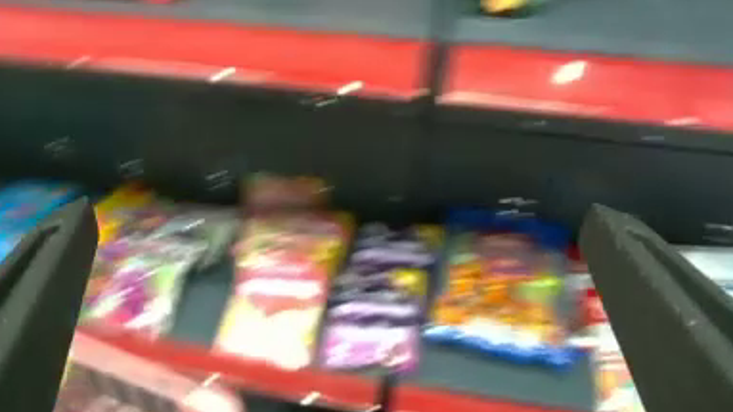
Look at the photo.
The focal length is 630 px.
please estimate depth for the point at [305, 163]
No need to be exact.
Approximately 889mm.
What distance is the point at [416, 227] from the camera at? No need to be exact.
Maybe 897mm.
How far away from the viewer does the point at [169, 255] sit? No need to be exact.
Estimated at 786mm.
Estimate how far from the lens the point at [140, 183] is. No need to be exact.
944mm, roughly.
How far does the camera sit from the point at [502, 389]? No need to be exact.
It's about 709mm away.
